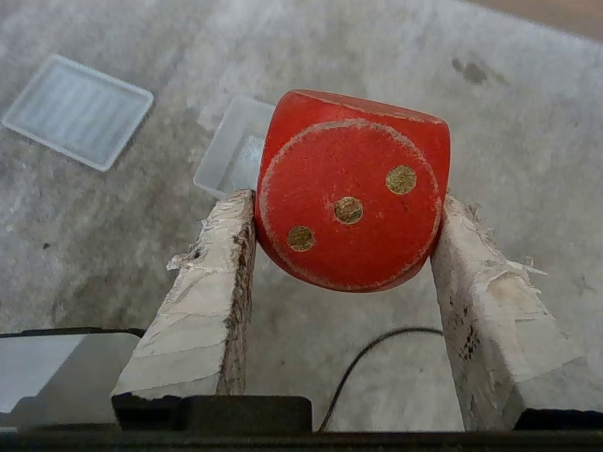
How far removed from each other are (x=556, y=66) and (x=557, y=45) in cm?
4.9

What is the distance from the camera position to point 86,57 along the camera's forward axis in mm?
854

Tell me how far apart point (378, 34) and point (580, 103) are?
396 mm

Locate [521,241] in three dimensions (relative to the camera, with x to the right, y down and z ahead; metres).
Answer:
(0.363, 0.026, 0.658)

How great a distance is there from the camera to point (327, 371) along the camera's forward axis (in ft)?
2.059

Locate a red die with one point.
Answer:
[350,188]

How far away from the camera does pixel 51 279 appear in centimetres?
71.6

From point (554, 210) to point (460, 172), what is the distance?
166 mm

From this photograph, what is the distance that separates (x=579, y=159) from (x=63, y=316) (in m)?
0.935

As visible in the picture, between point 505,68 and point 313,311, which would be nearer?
point 313,311

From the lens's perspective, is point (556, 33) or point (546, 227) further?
point (556, 33)

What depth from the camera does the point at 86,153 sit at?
78.2cm

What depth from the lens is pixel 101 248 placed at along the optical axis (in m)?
0.724

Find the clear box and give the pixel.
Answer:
(233, 154)

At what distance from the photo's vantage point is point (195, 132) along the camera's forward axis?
0.775 m

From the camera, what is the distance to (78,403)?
41.0cm

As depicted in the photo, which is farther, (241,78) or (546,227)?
(241,78)

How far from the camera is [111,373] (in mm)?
416

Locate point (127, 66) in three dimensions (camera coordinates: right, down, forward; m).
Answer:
(-0.362, -0.330, 0.836)
